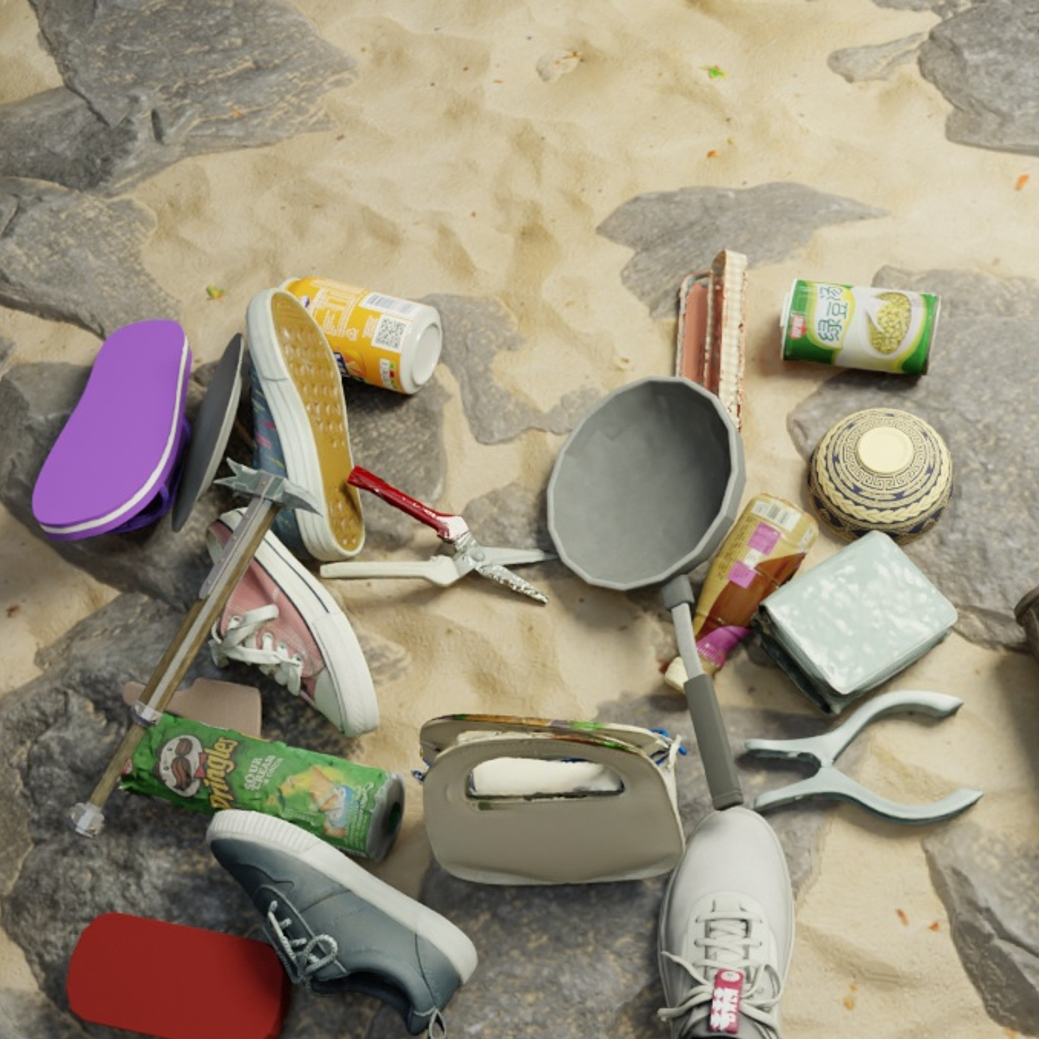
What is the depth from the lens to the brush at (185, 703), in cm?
117.1
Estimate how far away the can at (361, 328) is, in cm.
124.5
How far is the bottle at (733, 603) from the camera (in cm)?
109.3
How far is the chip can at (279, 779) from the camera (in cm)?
110.5
